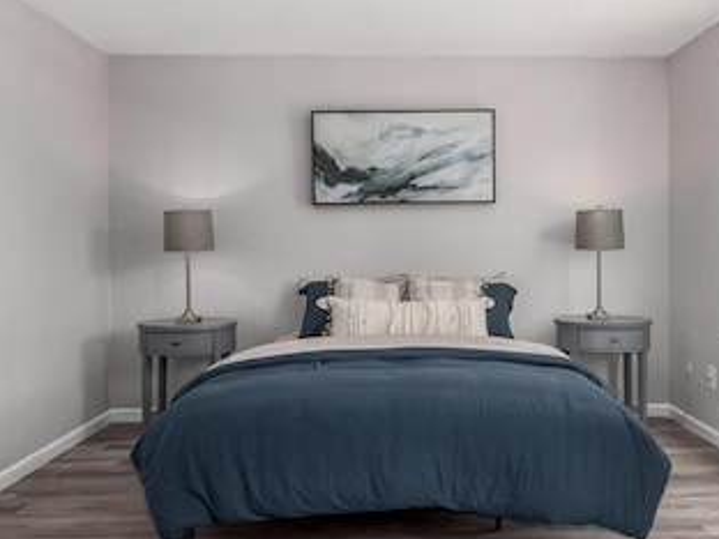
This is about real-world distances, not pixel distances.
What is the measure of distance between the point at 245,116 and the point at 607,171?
91.8 inches

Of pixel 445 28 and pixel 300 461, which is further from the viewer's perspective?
pixel 445 28

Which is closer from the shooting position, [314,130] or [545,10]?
[545,10]

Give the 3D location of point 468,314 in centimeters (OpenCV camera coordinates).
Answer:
(60, 24, 415)

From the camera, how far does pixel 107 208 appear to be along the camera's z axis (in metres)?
4.93

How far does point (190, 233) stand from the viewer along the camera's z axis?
4.53m

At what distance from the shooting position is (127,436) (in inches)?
182

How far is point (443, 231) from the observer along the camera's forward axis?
16.0ft

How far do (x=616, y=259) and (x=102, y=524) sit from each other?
11.0 feet

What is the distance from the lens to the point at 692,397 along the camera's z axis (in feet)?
14.7

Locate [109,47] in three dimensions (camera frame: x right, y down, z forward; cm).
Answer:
(-151, -135, 475)

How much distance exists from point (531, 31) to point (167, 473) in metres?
3.03

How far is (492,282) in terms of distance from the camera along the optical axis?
456 cm

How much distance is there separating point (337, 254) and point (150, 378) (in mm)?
1351

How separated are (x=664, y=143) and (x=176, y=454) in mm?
3624

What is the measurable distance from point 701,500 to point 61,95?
12.5 feet

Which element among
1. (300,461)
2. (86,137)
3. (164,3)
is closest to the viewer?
(300,461)

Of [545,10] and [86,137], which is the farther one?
[86,137]

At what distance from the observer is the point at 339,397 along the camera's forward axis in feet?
9.19

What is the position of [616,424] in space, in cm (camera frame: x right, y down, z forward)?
(92, 55, 269)

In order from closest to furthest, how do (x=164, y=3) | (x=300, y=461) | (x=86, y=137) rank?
1. (x=300, y=461)
2. (x=164, y=3)
3. (x=86, y=137)

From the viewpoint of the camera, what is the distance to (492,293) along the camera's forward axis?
4.46 m

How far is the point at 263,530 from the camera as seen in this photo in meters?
3.02
